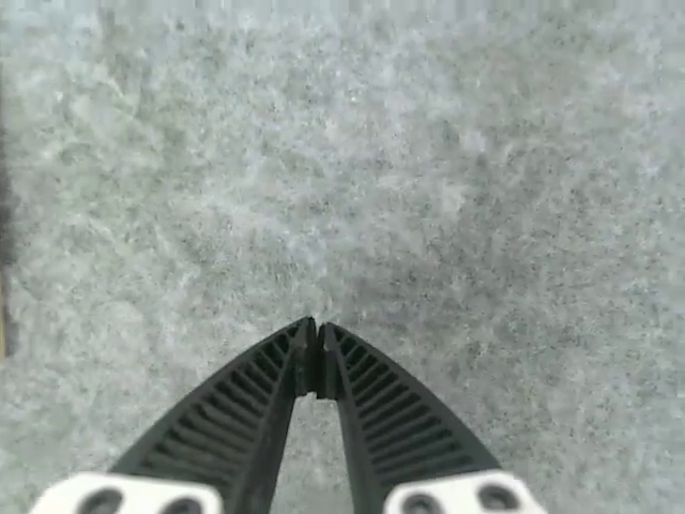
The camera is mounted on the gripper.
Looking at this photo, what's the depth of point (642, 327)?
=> 7.2 in
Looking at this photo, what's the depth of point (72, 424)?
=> 6.3 in
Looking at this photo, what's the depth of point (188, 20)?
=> 6.8 in
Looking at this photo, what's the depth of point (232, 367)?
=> 4.2 in
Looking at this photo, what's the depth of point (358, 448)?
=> 3.5 in
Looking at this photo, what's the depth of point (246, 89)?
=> 6.8 in
